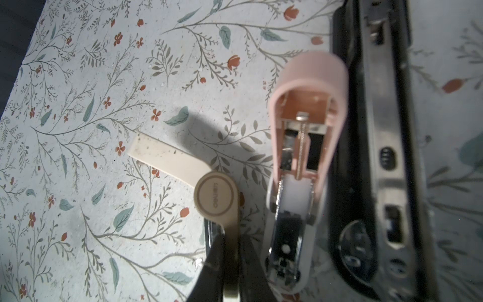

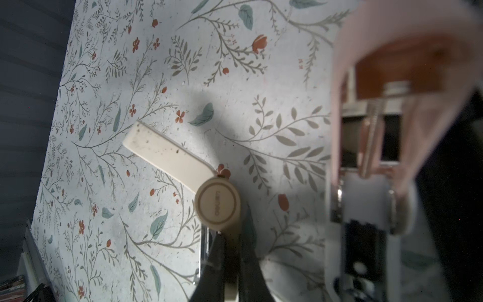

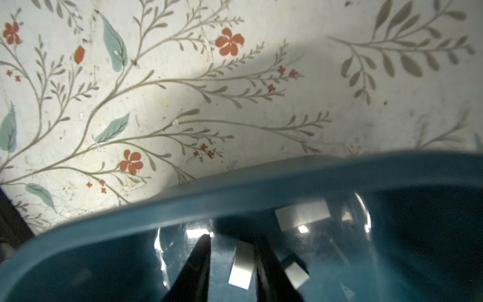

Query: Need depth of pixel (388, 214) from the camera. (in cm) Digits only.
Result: 8.5
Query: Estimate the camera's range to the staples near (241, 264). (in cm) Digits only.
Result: 10.0
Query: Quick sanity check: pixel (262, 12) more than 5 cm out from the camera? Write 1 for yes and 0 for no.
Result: 1
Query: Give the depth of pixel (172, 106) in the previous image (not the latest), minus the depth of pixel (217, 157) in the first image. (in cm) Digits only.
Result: 3.1
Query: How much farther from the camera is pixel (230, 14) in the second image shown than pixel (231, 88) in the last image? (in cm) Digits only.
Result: 4.1
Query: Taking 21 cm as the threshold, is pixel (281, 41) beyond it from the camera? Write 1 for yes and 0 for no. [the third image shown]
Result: 0
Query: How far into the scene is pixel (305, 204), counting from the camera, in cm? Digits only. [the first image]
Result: 8.4
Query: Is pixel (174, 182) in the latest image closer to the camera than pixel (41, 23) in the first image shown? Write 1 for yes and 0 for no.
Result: 1
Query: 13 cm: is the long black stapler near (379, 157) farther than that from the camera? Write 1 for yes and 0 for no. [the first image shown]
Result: 0
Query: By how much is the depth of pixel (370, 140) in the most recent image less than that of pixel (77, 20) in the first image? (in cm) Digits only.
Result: 17.6
